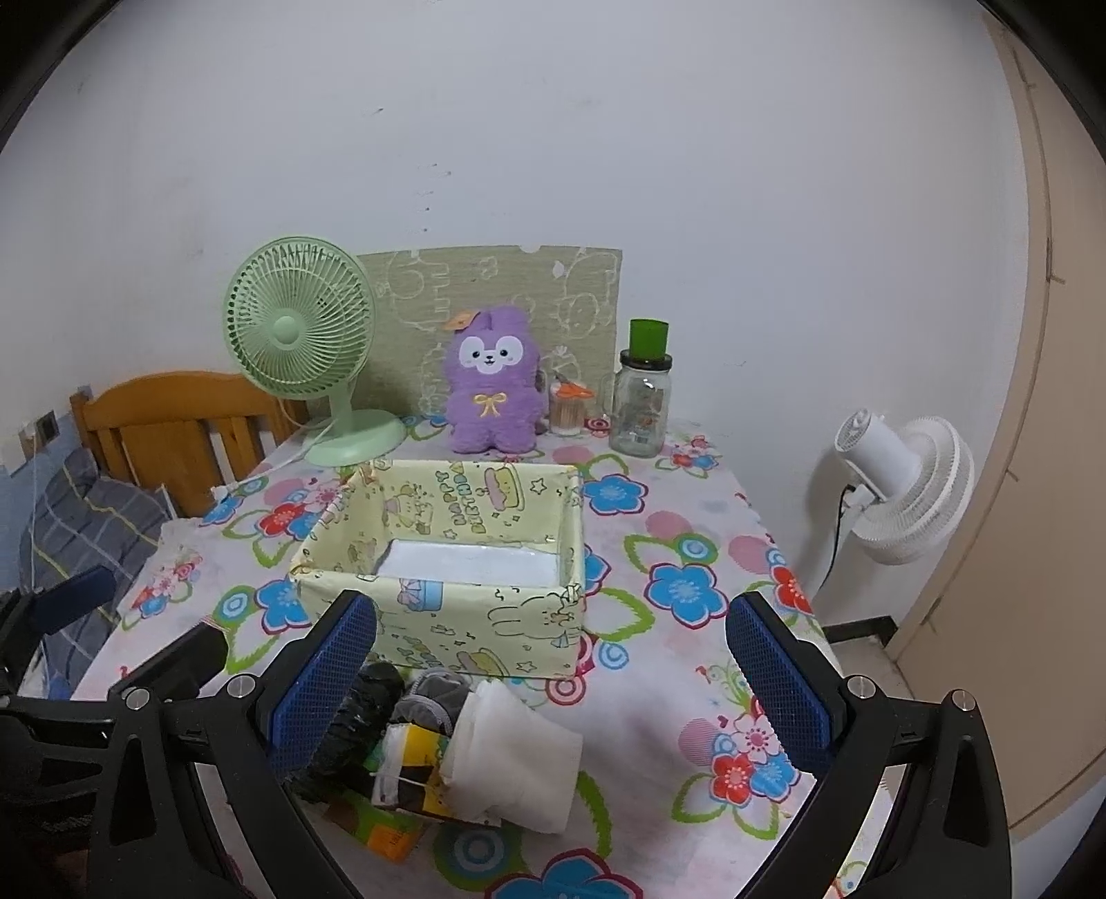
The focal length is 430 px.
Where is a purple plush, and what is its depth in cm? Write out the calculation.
Pixel: (493, 407)
Opposite edges: (449, 381), (535, 378)
Apparent size = sqrt((535 - 449)^2 + (381 - 378)^2) = 86 px
True size: about 12.4 cm
Depth = focal length * true size / apparent size = 430 * 12.4 / 86 = 62.0 cm
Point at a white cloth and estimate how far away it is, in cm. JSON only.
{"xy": [509, 763], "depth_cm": 18.2}
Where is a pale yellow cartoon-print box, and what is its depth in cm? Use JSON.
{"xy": [482, 628], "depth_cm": 25.0}
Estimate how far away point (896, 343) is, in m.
0.612
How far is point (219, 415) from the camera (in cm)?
67.6
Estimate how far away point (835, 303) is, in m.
0.593
